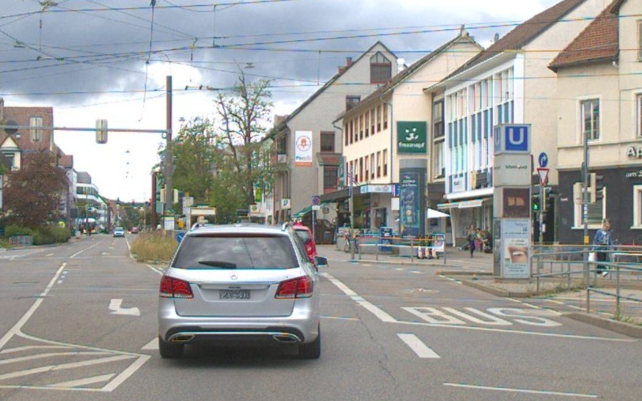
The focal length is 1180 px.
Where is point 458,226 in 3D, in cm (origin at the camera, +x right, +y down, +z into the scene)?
(865, 156, 7465)

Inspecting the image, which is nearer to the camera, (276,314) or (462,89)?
(276,314)

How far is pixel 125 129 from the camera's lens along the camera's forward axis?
52.9 meters

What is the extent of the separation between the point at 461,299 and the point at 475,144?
4570 centimetres

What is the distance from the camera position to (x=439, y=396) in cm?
1046

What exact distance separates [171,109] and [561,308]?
110 feet

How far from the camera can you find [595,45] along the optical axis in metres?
54.5

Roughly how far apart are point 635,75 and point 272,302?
43024 millimetres

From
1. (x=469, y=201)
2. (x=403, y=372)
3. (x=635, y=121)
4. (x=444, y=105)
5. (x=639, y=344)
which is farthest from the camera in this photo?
(x=444, y=105)

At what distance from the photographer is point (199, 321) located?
1209cm

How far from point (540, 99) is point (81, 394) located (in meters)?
53.1

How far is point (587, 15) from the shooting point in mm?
61988

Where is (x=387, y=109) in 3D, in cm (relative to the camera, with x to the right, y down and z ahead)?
(445, -577, 7927)

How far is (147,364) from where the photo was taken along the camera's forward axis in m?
12.6

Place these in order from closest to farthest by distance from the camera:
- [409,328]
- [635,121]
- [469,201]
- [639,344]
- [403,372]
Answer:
[403,372], [639,344], [409,328], [635,121], [469,201]

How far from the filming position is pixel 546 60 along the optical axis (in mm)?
61530

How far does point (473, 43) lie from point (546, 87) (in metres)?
17.8

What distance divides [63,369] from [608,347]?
6.97m

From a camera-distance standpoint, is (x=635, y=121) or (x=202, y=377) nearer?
(x=202, y=377)

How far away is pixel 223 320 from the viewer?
12.1 metres

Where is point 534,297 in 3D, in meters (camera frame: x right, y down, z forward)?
(4.61, 1.99, 25.66)

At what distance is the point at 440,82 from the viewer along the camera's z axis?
73623mm

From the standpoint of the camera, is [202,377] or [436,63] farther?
[436,63]
